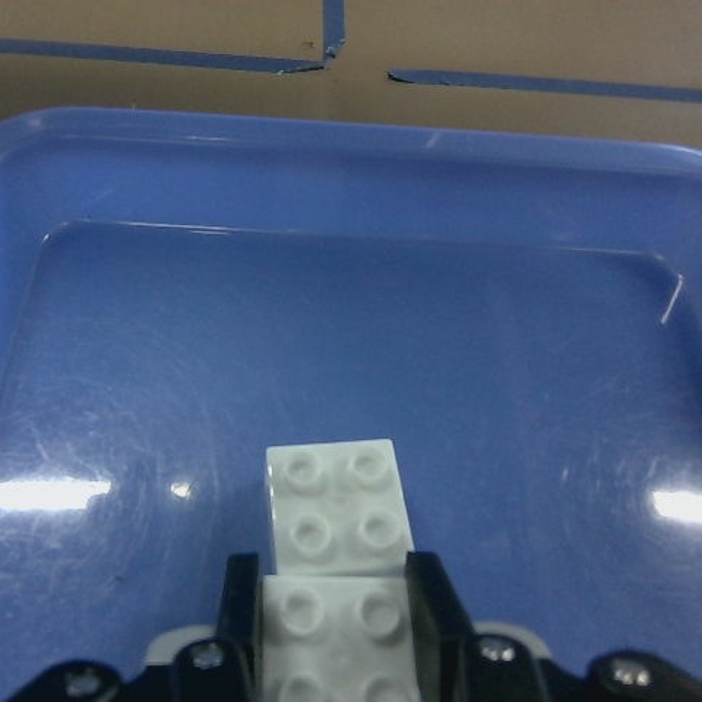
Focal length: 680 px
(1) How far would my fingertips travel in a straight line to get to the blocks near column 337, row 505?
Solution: The separation between the fingertips and the blocks near column 337, row 505 measures 0.023 m.
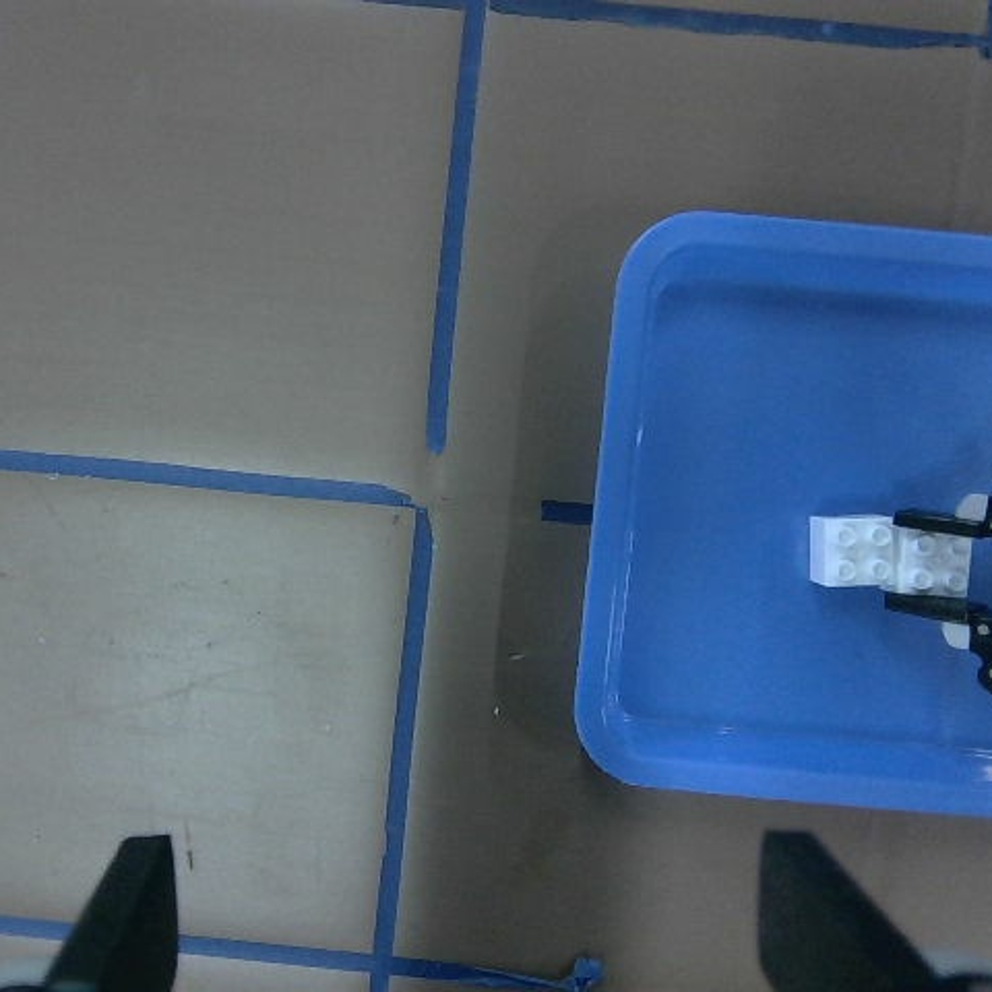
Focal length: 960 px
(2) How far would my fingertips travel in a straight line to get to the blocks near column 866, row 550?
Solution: The separation between the fingertips and the blocks near column 866, row 550 measures 0.355 m.
